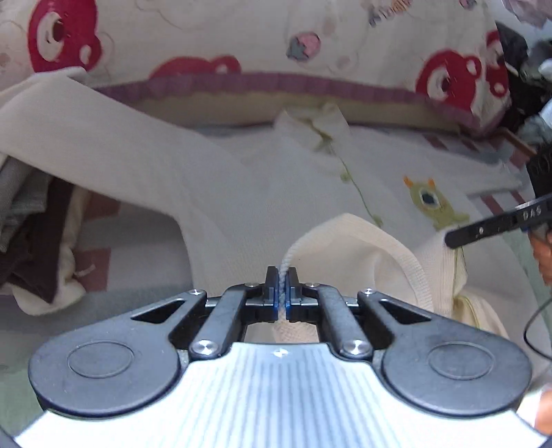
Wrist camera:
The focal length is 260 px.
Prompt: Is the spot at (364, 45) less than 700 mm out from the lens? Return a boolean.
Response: True

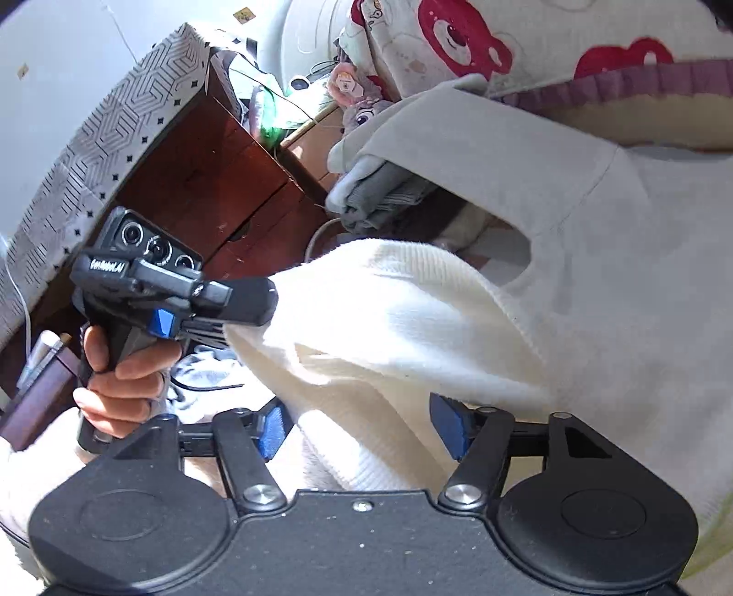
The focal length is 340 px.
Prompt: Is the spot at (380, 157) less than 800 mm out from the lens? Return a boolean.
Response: True

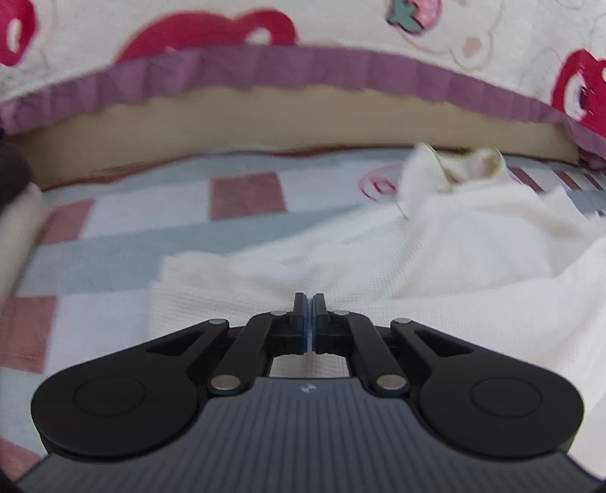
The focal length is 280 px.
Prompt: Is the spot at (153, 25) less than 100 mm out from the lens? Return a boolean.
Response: False

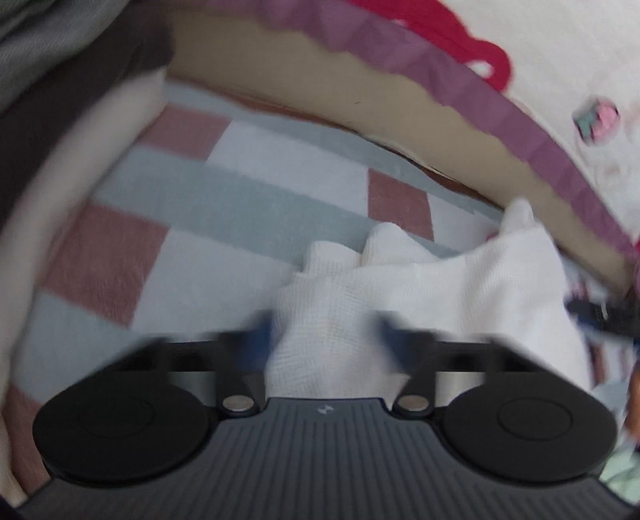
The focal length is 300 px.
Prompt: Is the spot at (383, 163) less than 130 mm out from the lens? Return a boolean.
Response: False

